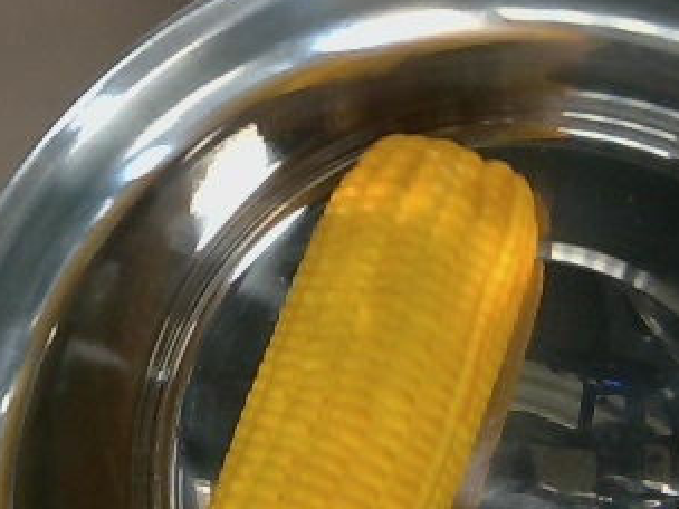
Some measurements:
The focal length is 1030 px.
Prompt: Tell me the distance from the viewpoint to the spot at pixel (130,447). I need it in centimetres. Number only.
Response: 26.8

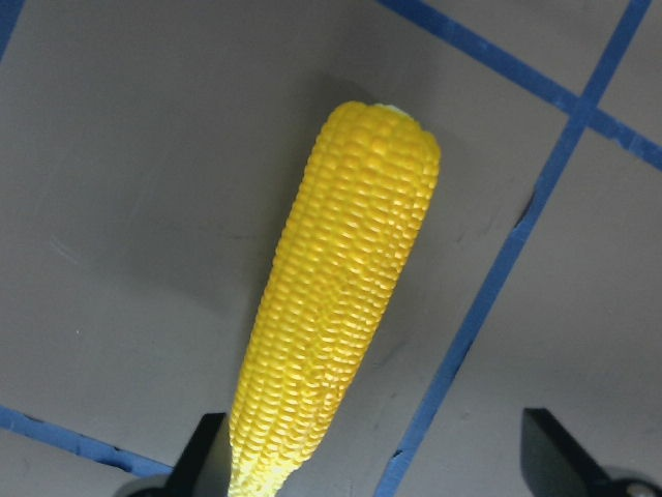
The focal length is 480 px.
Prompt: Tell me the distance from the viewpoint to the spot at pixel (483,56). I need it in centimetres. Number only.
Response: 21.4

